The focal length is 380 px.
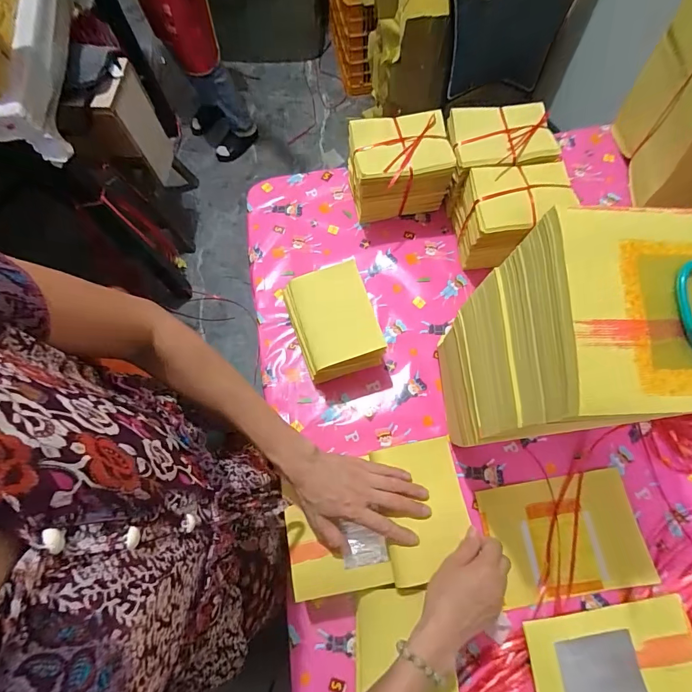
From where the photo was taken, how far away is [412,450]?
49.8cm

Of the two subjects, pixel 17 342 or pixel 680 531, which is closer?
pixel 17 342

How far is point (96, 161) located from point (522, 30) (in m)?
1.35

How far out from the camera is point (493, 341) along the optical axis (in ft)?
1.33

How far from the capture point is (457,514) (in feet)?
1.53

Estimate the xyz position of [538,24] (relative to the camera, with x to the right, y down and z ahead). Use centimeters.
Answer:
(56.9, -94.5, 112.1)

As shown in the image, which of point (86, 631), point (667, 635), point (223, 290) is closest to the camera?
point (86, 631)

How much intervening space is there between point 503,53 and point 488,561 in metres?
1.45

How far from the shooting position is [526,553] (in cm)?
55.1

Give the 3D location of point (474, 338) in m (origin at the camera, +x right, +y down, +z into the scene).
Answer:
(0.150, -0.009, 0.439)

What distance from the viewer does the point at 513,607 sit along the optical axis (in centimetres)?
52.5

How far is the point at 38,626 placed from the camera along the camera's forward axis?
0.18m

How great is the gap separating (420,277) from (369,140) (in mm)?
251

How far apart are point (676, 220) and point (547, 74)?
1.34 meters

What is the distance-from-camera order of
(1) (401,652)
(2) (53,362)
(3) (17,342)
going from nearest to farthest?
(3) (17,342), (2) (53,362), (1) (401,652)

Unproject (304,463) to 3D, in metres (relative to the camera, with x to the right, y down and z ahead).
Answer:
(-0.047, 0.136, 0.443)

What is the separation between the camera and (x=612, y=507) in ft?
1.86

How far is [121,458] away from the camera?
24.0cm

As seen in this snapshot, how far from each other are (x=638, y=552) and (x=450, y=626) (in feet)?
1.24

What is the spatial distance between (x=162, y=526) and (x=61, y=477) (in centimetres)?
8.0

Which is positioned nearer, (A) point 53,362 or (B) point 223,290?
(A) point 53,362

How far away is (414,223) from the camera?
2.449 feet

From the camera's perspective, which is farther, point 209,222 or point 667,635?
point 209,222
